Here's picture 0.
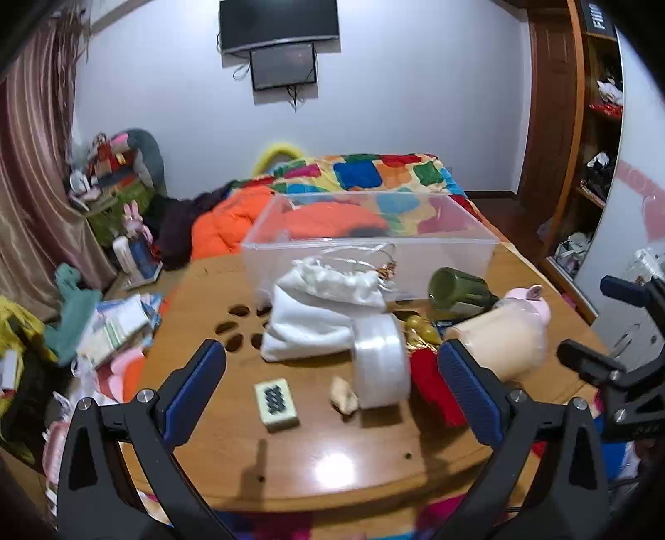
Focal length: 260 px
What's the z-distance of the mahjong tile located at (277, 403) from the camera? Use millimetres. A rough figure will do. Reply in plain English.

The distance from the camera to the mahjong tile located at (277, 403) is 156 millimeters.

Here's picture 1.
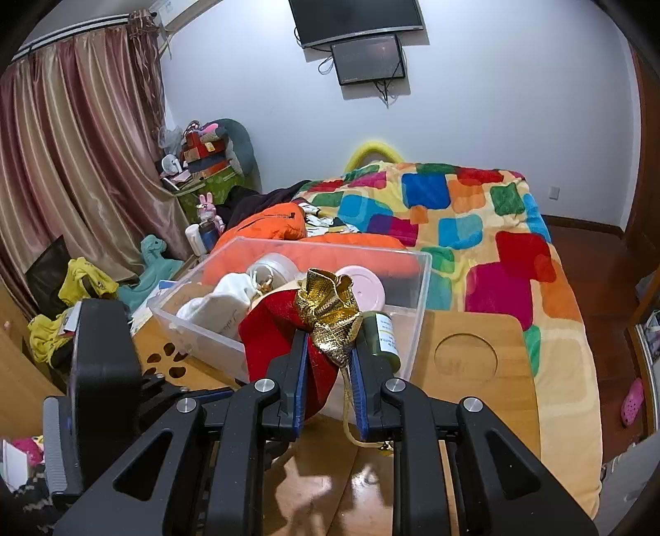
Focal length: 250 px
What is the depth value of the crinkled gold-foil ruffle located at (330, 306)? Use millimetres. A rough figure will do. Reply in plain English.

Measured from the camera, the crinkled gold-foil ruffle located at (330, 306) is 107 millimeters away.

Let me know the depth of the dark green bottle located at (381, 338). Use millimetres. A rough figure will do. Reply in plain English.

Relative to the camera, the dark green bottle located at (381, 338) sits at a depth of 200 millimeters.

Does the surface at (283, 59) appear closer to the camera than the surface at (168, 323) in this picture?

No.

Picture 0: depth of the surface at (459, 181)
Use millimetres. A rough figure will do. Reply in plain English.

Measured from the camera, the surface at (459, 181) is 1954 millimeters away.

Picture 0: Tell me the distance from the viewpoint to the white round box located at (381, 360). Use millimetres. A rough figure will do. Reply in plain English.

The camera is separated from the white round box located at (381, 360) by 138 millimeters.

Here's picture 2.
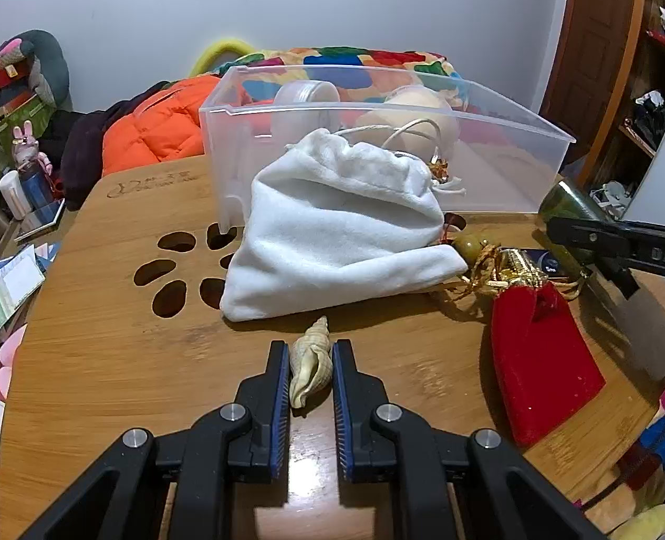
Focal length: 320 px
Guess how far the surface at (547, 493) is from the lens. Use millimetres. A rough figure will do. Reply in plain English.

The range from the camera to the surface at (547, 493) is 45 millimeters.

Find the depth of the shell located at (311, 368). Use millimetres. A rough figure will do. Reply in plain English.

The shell located at (311, 368) lies at roughly 114 millimeters from the camera.

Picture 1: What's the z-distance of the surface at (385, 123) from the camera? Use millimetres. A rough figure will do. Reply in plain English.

The surface at (385, 123) appears at a camera distance of 1351 millimeters.

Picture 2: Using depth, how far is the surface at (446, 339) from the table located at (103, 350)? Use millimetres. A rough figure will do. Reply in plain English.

The surface at (446, 339) and the table located at (103, 350) are 165 millimeters apart.

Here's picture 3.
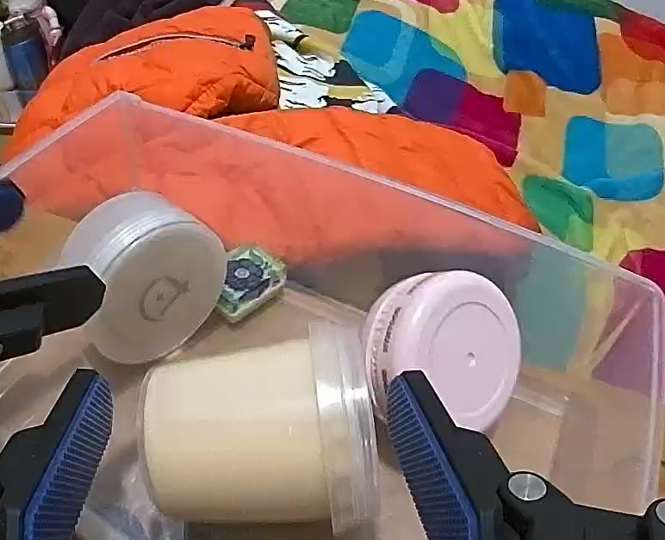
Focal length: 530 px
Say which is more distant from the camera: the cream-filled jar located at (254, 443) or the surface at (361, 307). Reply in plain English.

Between the cream-filled jar located at (254, 443) and the surface at (361, 307), the more distant from the lens is the surface at (361, 307).

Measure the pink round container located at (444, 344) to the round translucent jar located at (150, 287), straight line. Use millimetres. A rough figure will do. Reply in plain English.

The vector from the pink round container located at (444, 344) to the round translucent jar located at (150, 287) has a length of 110 millimeters.

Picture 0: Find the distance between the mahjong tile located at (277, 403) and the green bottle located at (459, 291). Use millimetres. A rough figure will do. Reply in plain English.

The green bottle located at (459, 291) lies at a distance from the mahjong tile located at (277, 403) of about 176 millimeters.

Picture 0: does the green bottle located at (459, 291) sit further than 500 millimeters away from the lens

No.

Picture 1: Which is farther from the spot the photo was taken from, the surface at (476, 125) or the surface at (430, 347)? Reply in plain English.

Out of the surface at (476, 125) and the surface at (430, 347), the one further from the camera is the surface at (476, 125).

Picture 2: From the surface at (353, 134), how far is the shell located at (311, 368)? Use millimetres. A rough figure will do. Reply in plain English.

Measured point to point, the surface at (353, 134) and the shell located at (311, 368) are 114 millimeters apart.

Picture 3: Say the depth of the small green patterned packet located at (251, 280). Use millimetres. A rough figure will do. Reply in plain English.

The small green patterned packet located at (251, 280) has a depth from the camera of 237 millimeters.

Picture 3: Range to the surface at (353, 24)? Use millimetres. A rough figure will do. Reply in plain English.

From where the picture was taken, the surface at (353, 24) is about 631 millimeters away.

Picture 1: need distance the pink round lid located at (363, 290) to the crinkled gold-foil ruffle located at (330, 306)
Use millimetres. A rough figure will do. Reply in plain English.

Straight-line distance, the pink round lid located at (363, 290) to the crinkled gold-foil ruffle located at (330, 306): 147 millimeters.

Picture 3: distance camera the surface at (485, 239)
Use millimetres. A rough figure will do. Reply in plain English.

The distance from the camera to the surface at (485, 239) is 199 millimeters.

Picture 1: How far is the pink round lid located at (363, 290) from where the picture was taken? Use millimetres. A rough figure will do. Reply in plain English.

The picture puts the pink round lid located at (363, 290) at a depth of 249 millimeters.

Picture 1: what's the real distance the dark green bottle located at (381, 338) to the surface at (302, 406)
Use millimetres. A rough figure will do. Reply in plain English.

The surface at (302, 406) lies at a distance from the dark green bottle located at (381, 338) of about 137 millimeters.

